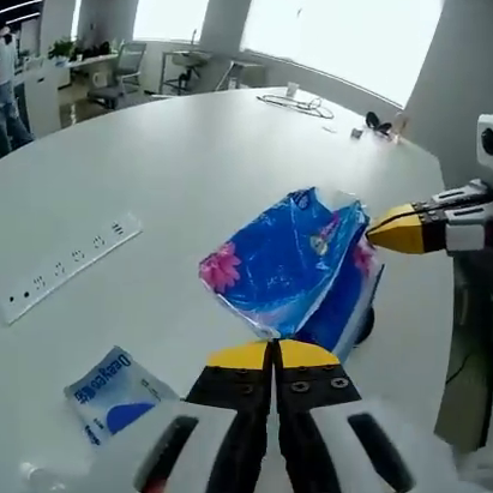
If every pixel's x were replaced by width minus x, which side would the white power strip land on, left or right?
Right
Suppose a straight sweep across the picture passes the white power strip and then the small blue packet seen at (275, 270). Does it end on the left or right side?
Right
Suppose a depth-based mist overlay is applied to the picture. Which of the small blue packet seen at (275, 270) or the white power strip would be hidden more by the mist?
The white power strip
